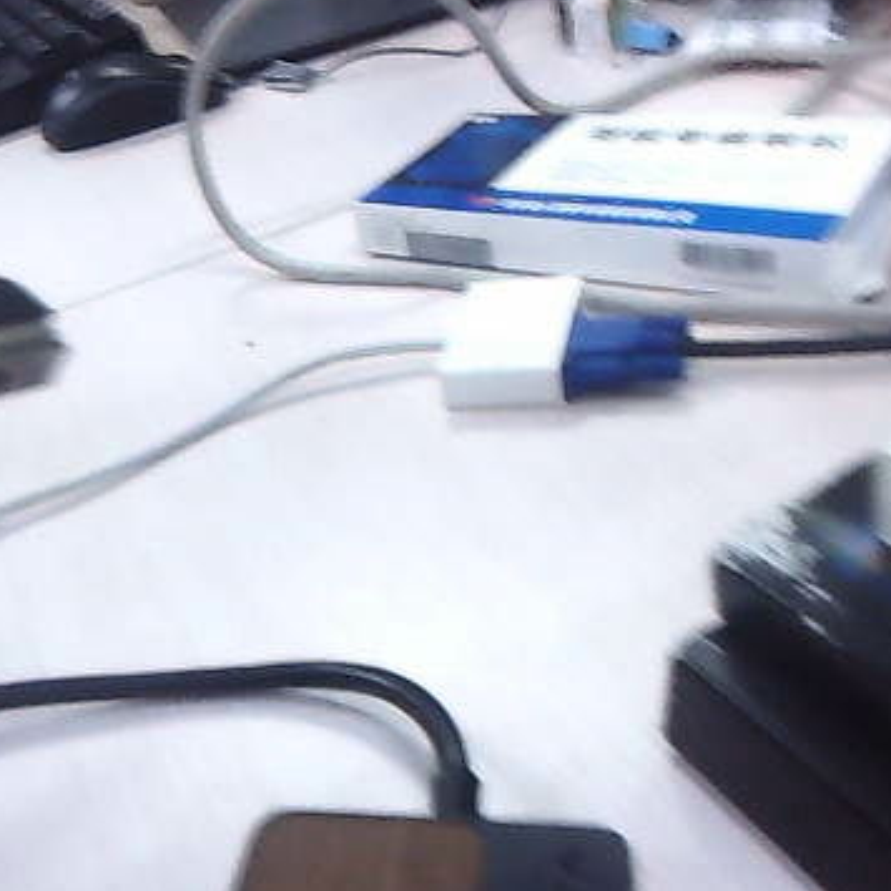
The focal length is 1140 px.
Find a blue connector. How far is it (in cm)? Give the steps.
Location: (611, 352)
Edge pixels: (563, 356), (683, 356)
Apparent span = 683 − 563 = 120 px
Physical span ≈ 3.6 cm
Depth = focal length × physical span ÷ apparent span = 1140 × 3.6 ÷ 120 = 34.2 cm
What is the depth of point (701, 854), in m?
0.227
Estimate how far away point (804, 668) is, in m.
0.212
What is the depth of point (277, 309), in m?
0.456
